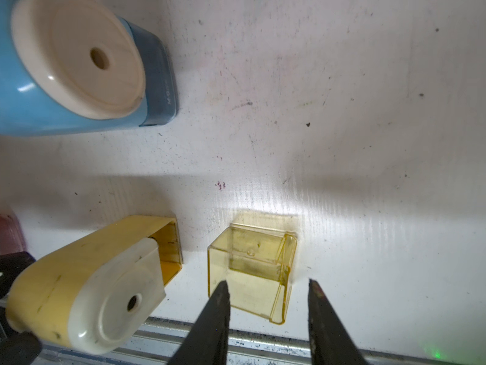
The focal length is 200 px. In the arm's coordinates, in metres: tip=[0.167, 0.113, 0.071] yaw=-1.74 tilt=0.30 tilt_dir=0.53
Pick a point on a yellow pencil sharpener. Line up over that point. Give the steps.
Yellow pencil sharpener: at (85, 295)
Going straight down, the gripper lands at: (283, 230)
Gap right in the picture: about -0.094 m
Gap up in the picture: about -0.009 m
Picture right, in the arm's axes = (cos(yaw), sin(yaw)) = (cos(-1.74), sin(-1.74)) = (-0.168, -0.986)
Picture up, in the arm's axes = (-sin(yaw), cos(yaw)) = (0.986, -0.168)
Move = gap right * picture right + gap up * picture up = -0.094 * (-0.168, -0.986) + (-0.009) * (0.986, -0.168) = (0.007, 0.094) m
New position = tip + move = (0.167, 0.113) + (0.007, 0.094) = (0.174, 0.207) m
Distance to move = sqrt(0.007^2 + 0.094^2) = 0.094 m
Lined up before moving (within 0.02 m)? 0.094 >= 0.02, so no
